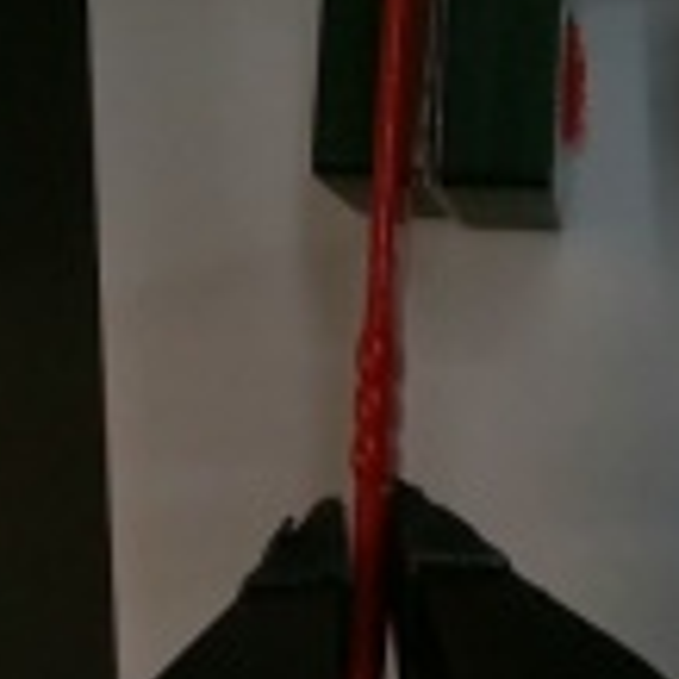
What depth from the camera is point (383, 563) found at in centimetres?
11.7

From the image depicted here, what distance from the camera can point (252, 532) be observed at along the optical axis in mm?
227

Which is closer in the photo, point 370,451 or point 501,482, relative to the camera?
point 370,451

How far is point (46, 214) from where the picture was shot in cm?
25.1

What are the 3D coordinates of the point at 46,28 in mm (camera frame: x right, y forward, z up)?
(-76, 255, 61)

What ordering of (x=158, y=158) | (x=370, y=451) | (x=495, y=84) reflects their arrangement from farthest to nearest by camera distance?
(x=158, y=158), (x=495, y=84), (x=370, y=451)

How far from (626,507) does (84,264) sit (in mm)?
138

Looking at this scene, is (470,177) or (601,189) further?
(601,189)

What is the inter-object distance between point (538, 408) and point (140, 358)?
9.7 cm

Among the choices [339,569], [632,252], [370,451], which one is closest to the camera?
[339,569]

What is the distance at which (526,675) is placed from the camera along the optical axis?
0.086 m

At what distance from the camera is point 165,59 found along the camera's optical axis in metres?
0.243

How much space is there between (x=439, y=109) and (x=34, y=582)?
140 millimetres

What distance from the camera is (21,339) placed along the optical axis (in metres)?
0.251

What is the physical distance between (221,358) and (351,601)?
4.89 inches

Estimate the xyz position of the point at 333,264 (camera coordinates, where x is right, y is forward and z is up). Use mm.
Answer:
(-2, 225, 13)

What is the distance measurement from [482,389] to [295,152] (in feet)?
0.199

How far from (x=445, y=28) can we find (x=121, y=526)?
12.0 cm

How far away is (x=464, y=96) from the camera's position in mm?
179

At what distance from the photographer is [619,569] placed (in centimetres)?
20.1

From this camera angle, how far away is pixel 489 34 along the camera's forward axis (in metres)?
0.178

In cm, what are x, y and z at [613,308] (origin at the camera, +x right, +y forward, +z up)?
(5.7, 20.5, 0.5)

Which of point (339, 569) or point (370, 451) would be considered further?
point (370, 451)
